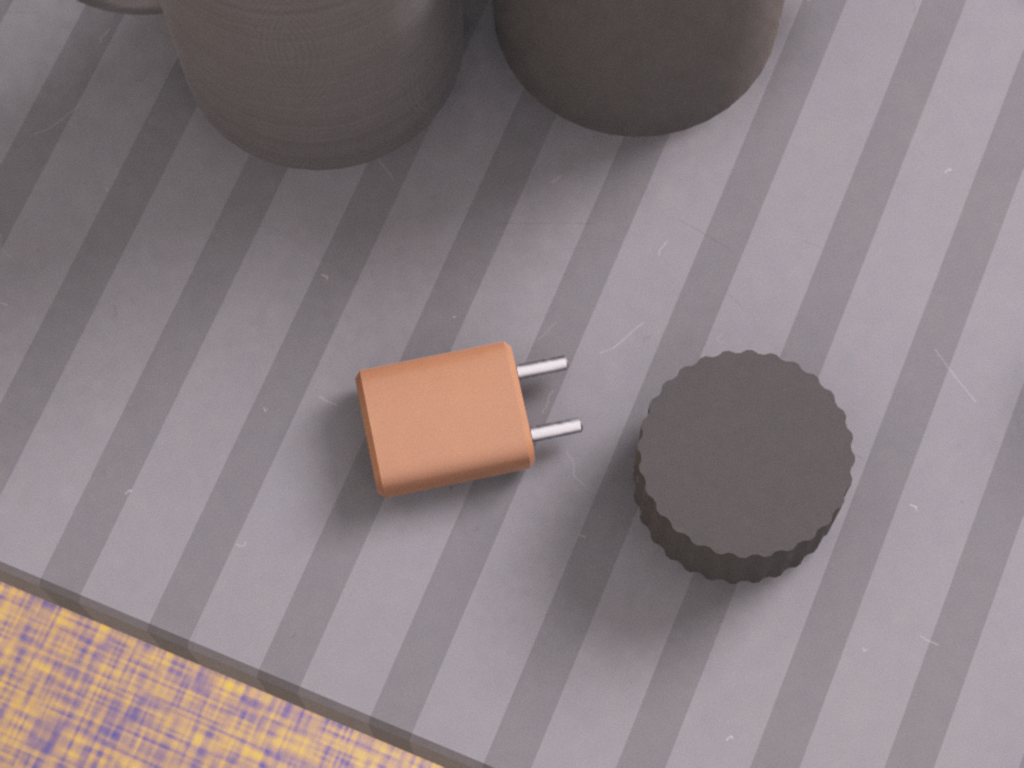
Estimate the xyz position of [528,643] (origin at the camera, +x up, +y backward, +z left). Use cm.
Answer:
(-7.2, -60.4, -0.5)

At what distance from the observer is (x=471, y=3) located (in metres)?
0.67

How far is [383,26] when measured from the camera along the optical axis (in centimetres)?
57.8

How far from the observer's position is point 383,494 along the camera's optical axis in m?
0.61

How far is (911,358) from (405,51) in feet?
0.56

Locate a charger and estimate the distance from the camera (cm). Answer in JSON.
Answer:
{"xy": [452, 418], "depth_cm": 60.8}

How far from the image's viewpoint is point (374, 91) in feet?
2.00

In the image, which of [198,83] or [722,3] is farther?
[198,83]

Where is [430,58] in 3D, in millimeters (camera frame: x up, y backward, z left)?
(92, -618, 23)

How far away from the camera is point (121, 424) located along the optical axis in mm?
625

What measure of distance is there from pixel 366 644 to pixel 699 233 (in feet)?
0.51

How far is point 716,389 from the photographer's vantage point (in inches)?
23.37

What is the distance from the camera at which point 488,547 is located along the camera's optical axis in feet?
2.01

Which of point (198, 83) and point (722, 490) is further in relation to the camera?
point (198, 83)

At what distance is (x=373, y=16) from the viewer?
56.9 centimetres

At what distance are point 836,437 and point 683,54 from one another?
114 mm

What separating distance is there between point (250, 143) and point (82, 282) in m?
0.06
